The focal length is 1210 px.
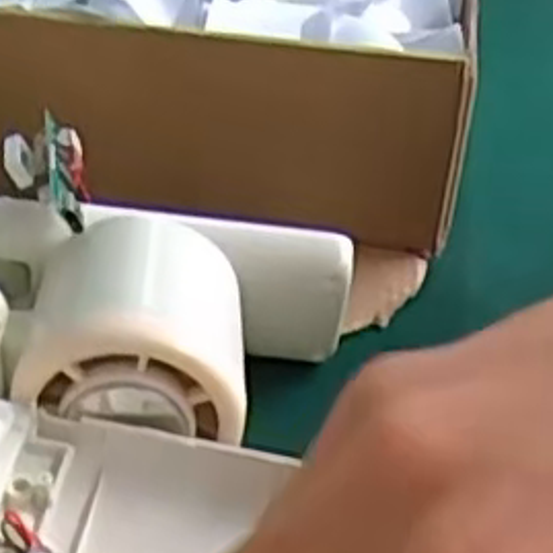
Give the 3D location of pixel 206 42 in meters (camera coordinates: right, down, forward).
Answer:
(-0.021, -0.071, 0.362)

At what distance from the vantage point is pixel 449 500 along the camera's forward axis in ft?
0.587

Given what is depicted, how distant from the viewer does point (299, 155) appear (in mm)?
377

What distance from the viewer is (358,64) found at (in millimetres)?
359

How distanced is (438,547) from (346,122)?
0.690 ft

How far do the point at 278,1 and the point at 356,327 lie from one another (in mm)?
110

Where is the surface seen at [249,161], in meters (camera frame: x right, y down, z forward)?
(-0.008, -0.036, 0.380)

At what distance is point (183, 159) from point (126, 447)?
0.123 meters

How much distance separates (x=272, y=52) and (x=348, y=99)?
0.027 m

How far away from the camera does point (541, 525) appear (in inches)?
6.96

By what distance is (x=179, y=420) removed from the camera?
0.290 m

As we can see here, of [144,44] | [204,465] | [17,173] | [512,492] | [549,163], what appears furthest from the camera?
[549,163]

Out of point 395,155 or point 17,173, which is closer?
point 17,173

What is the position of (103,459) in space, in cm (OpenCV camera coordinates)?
(-4.0, 4.3, 28.5)

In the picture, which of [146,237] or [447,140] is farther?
[447,140]

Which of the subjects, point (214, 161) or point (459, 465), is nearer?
point (459, 465)

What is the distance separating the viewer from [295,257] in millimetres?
334

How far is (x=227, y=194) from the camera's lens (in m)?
0.391

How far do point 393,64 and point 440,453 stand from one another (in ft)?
0.649

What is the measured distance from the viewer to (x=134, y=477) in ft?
0.934

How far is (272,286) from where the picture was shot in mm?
335

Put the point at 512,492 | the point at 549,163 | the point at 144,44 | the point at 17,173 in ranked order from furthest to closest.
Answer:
the point at 549,163 → the point at 144,44 → the point at 17,173 → the point at 512,492

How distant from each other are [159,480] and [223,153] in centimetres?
12.7
